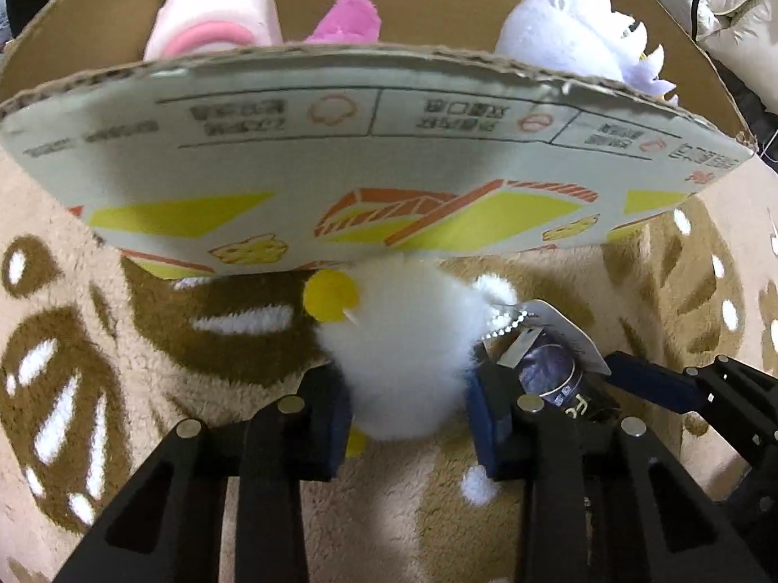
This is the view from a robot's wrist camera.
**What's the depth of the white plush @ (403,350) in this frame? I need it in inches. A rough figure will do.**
3 in.

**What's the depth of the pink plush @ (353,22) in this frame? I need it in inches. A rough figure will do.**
5 in.

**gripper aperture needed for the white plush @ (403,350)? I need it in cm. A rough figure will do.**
4 cm.

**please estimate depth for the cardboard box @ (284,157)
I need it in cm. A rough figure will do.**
6 cm.

